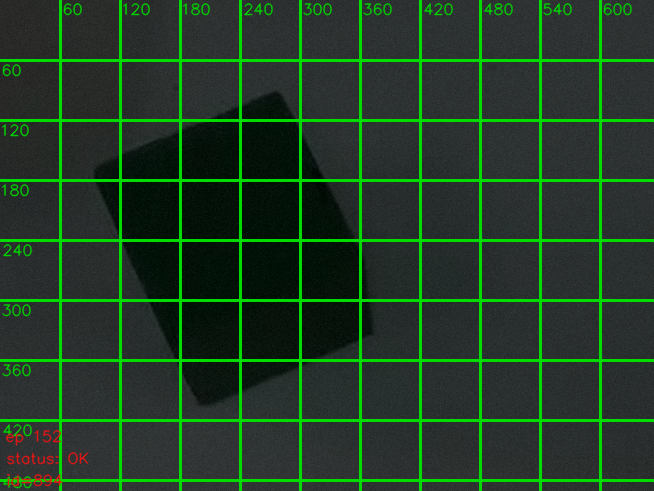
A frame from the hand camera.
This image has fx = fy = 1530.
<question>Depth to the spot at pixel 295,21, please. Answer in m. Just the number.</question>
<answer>0.435</answer>
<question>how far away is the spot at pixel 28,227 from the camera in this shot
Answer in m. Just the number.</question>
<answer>0.414</answer>
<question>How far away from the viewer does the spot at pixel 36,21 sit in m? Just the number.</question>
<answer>0.442</answer>
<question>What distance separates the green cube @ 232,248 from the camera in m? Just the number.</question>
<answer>0.352</answer>
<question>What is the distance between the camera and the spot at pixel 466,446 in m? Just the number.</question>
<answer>0.379</answer>
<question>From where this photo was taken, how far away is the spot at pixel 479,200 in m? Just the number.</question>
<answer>0.407</answer>
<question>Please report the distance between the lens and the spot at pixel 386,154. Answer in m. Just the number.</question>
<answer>0.415</answer>
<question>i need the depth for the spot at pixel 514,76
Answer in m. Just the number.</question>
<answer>0.422</answer>
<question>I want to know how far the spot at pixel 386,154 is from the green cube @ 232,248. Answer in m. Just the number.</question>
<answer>0.078</answer>
